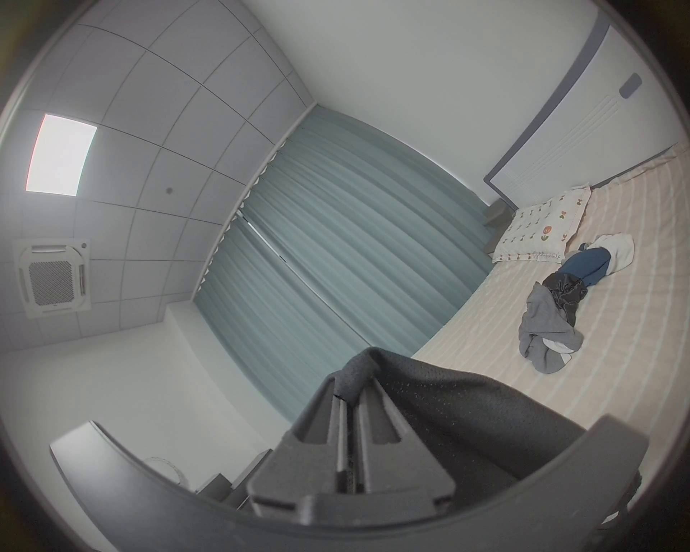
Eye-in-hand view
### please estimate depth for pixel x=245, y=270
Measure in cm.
208.7 centimeters

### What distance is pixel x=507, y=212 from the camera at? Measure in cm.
109.9 centimeters

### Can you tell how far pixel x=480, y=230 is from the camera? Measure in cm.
140.4 centimeters

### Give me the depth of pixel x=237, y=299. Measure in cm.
214.8 centimeters

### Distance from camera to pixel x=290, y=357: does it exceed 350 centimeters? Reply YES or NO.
NO

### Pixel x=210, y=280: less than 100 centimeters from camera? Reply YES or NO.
NO

